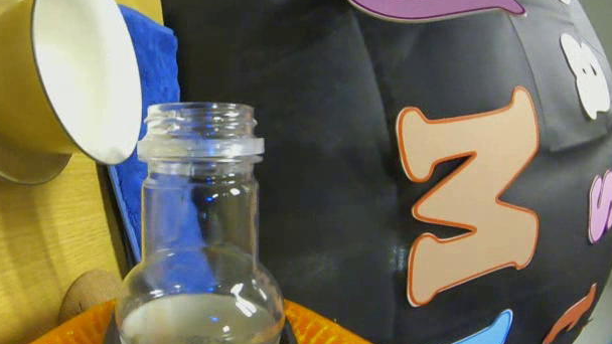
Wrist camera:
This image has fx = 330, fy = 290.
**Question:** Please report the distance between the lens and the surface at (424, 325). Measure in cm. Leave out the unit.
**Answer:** 46.3

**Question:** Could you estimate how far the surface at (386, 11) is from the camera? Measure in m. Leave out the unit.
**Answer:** 0.461

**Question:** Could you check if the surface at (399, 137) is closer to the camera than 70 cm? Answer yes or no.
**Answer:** Yes.

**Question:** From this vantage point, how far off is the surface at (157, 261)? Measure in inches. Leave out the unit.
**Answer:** 3.5

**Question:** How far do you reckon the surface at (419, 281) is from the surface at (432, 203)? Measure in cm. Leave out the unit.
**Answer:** 13.5

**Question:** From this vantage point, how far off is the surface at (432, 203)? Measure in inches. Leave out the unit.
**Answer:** 18.3

